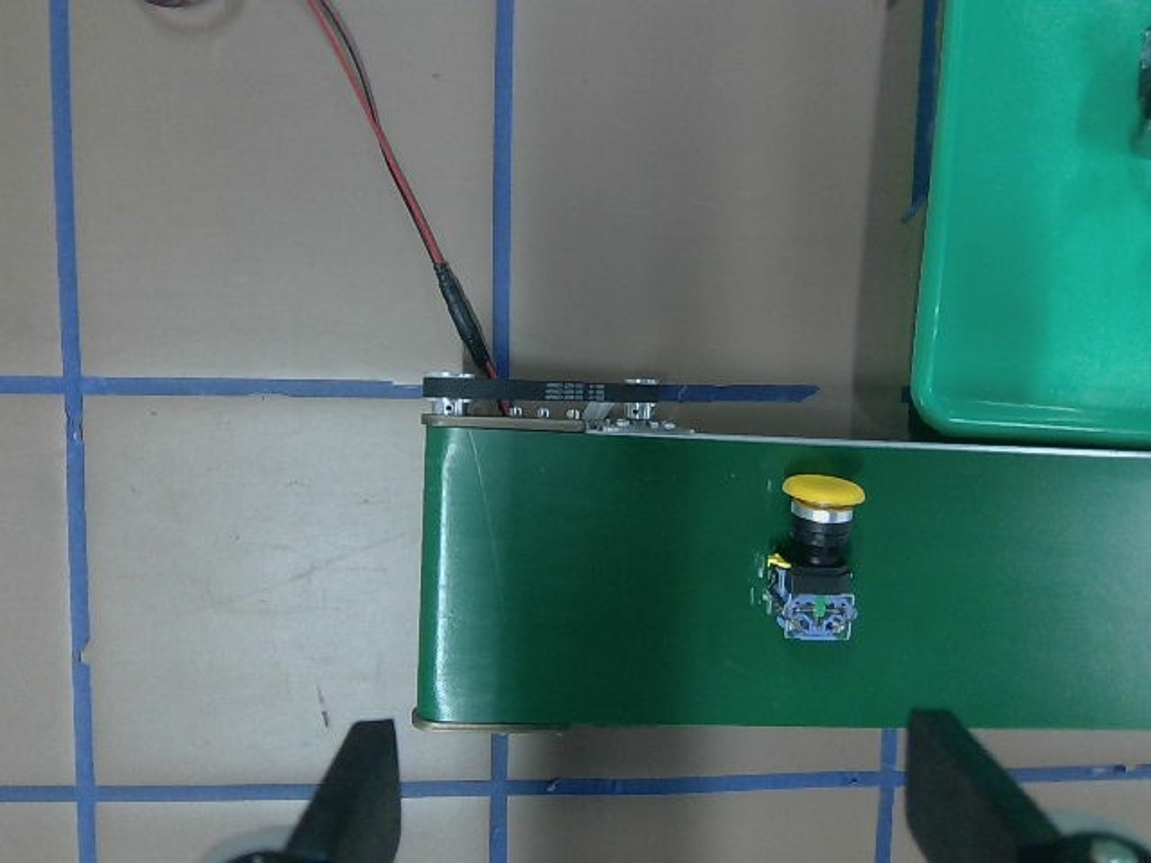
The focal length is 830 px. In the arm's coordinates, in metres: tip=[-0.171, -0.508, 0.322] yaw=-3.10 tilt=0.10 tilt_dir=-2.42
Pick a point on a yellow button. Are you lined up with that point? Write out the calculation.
Yellow button: at (813, 489)
Going straight down, the gripper lands at: (568, 526)
Offset right in the image ≈ 0.122 m
Offset up in the image ≈ 0.016 m
Image right, in the arm's axes = (cos(yaw), sin(yaw)) = (cos(-3.10), sin(-3.10)) = (-0.999, -0.042)
Image up, in the arm's axes = (-sin(yaw), cos(yaw)) = (0.042, -0.999)
Move = offset right × image right + offset up × image up = 0.122 × (-0.999, -0.042) + 0.016 × (0.042, -0.999) = (-0.121, -0.021) m
New position = tip + move = (-0.171, -0.508) + (-0.121, -0.021) = (-0.292, -0.529) m
Length of the move = √((-0.121)² + (-0.021)²) = 0.123 m
Lined up (within 0.02 m)? 0.123 ≥ 0.02, so no
